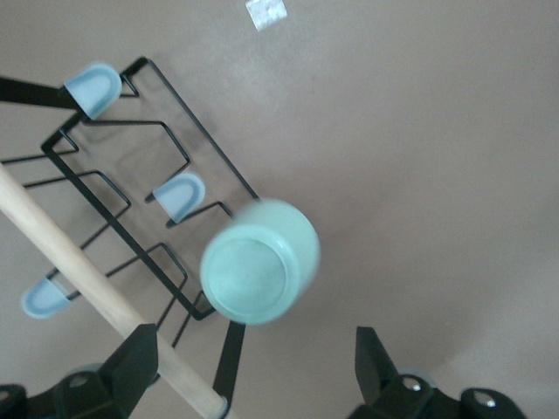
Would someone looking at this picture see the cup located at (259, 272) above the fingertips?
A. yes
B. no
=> A
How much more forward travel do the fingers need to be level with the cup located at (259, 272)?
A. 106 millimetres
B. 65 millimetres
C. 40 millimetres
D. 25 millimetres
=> C
